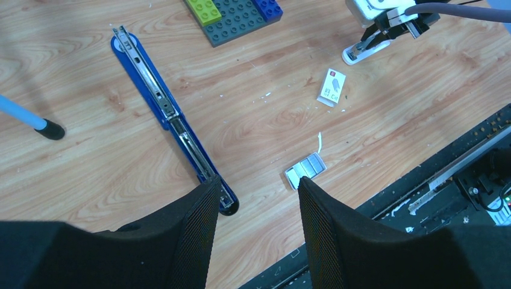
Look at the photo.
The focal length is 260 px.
Prompt: how far is the small white printed cardboard box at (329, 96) off the gripper centerline, left or right?
A: left: 102 mm B: right: 102 mm
Response: B: right: 102 mm

Prompt: How far forward along the approach axis does the small white printed cardboard box sit relative to the gripper's fingertips?
A: 513 mm B: 234 mm
Response: B: 234 mm

